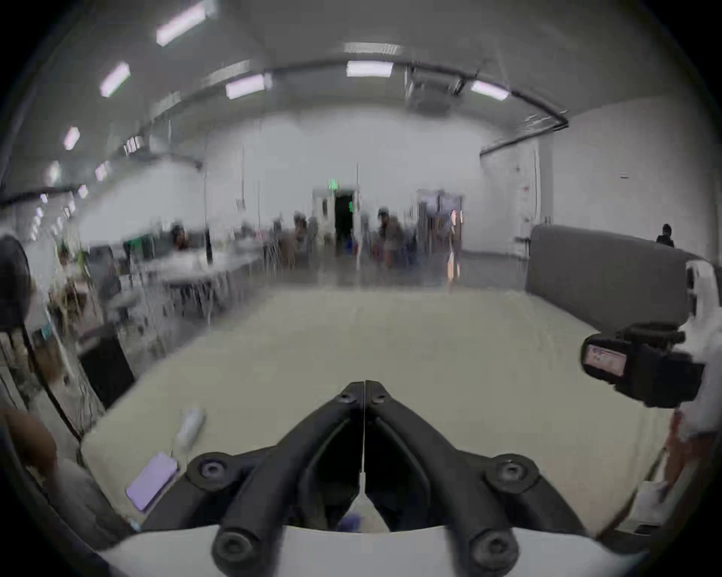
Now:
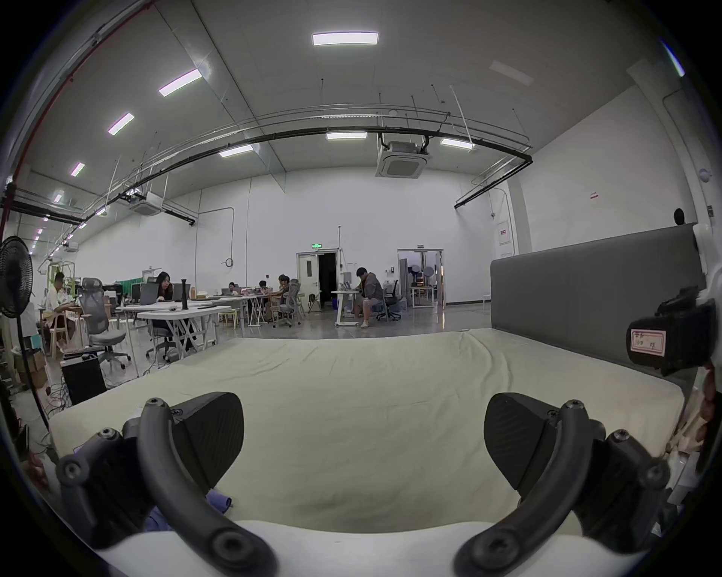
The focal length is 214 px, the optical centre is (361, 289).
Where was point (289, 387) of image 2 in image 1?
[352, 354]
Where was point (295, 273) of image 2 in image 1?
[310, 212]
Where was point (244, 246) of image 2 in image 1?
[256, 186]
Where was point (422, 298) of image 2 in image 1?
[439, 244]
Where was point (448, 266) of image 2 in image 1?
[467, 214]
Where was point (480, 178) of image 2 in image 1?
[509, 130]
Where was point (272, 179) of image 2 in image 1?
[286, 115]
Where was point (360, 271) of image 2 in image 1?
[381, 214]
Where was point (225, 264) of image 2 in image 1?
[237, 206]
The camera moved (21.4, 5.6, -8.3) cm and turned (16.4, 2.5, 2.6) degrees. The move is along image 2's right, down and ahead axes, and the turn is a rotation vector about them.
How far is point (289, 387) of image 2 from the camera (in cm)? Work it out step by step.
Match in image 1: (352, 354)
Lens distortion: too large to triangulate
Depth ≈ 68.6 cm
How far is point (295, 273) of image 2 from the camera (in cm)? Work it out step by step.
Match in image 1: (310, 212)
Lens distortion: small
Corrected for the turn = (310, 212) rotated by (-16.4, -2.5, -2.6) degrees = (301, 278)
Shift in x = 301 - 295 = 6 px, too small to triangulate
Depth ≈ 704.5 cm
